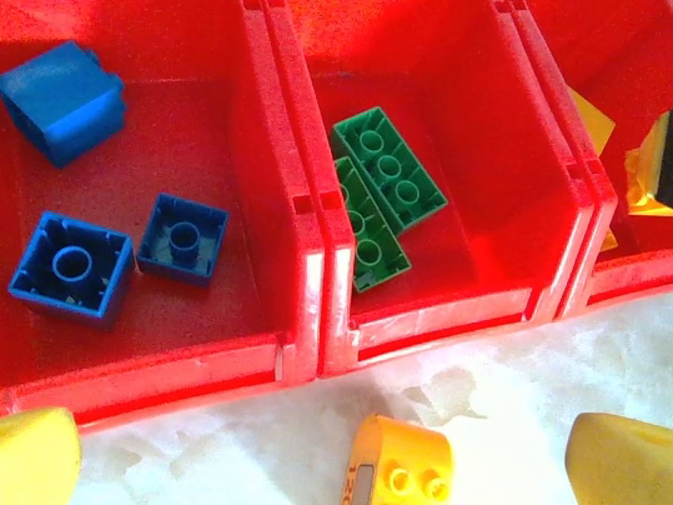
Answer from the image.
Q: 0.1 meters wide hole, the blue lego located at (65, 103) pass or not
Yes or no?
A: Yes.
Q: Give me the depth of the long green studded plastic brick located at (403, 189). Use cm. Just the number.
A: 25.2
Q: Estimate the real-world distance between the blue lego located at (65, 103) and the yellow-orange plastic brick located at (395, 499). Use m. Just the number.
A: 0.207
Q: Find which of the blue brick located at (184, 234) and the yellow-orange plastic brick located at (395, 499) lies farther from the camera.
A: blue brick
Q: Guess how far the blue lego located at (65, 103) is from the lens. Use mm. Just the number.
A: 206
